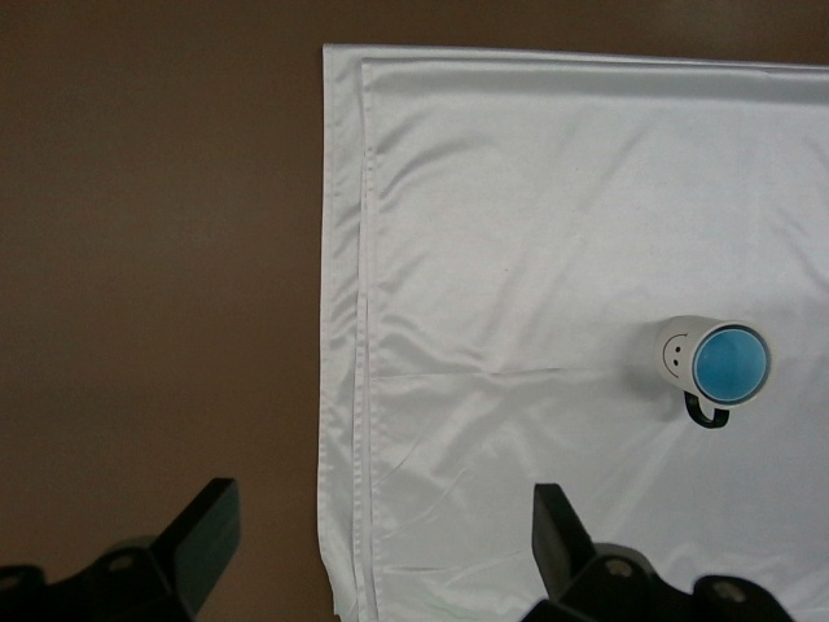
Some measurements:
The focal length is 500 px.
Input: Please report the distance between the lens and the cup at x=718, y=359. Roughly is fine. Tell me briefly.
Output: Relative to the camera, the cup at x=718, y=359 sits at a depth of 21 inches.
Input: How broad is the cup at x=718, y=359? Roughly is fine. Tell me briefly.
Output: To fit around the cup at x=718, y=359, the fingers should spread 5 inches.
